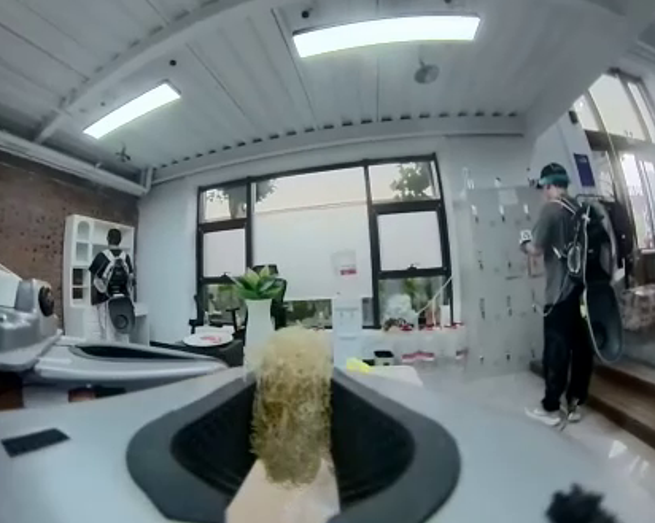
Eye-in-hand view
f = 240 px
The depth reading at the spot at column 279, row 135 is 2.88m.
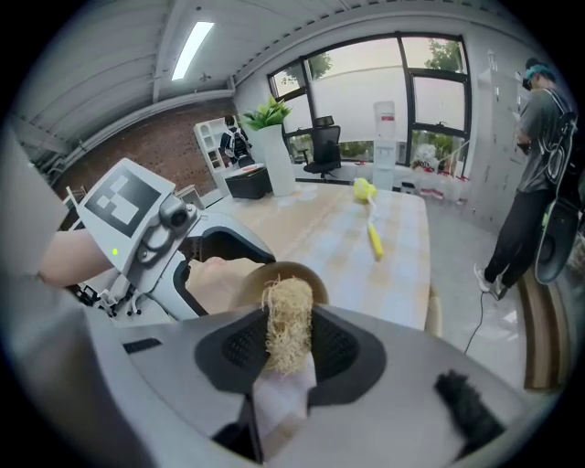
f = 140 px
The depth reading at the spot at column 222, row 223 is 0.15m.
